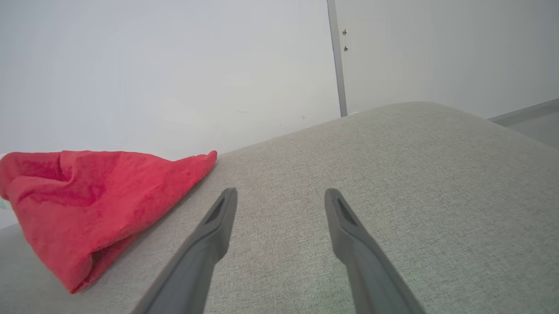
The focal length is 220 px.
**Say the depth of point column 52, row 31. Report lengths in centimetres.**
It's 41.3 centimetres away.

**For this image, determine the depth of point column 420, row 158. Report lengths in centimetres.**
About 26.0 centimetres.

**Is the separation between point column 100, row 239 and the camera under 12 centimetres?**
no

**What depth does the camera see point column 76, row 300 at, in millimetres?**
I'd say 204 millimetres.

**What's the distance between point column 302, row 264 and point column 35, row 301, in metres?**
Straight line: 0.284 metres.

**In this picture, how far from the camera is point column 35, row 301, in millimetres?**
Close to 215 millimetres.

